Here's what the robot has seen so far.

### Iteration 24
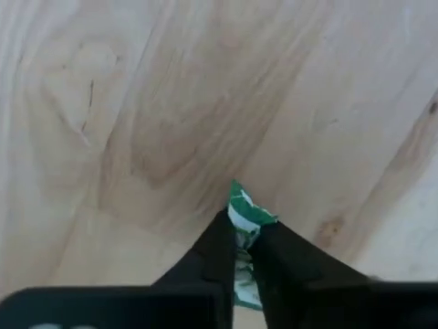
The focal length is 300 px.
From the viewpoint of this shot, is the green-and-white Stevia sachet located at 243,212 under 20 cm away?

yep

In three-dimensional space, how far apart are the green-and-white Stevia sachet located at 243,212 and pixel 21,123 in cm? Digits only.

7.5

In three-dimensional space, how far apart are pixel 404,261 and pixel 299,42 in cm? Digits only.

9.0


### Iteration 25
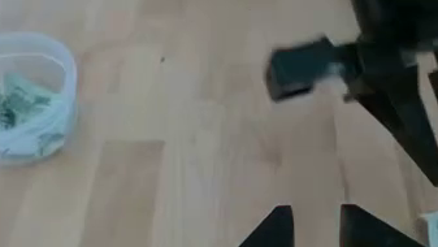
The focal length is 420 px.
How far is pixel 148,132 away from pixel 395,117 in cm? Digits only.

19.6


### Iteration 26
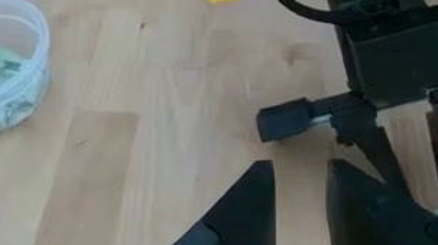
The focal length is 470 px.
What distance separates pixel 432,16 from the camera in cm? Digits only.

23.4

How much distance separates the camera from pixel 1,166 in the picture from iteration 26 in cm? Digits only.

32.7

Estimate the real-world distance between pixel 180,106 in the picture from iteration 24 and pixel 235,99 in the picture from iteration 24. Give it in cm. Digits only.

1.7

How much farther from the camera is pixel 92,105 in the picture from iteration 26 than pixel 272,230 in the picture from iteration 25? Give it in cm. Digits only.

26.6

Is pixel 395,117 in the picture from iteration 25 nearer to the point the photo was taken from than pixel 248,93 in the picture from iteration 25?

yep

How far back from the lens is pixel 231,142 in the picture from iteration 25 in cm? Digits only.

33.8

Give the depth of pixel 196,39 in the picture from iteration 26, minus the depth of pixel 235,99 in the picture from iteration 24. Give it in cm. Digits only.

29.9

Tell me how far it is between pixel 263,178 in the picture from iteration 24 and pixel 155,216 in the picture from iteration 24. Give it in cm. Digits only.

3.9

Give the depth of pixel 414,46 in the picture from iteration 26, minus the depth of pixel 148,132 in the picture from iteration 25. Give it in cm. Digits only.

-11.0

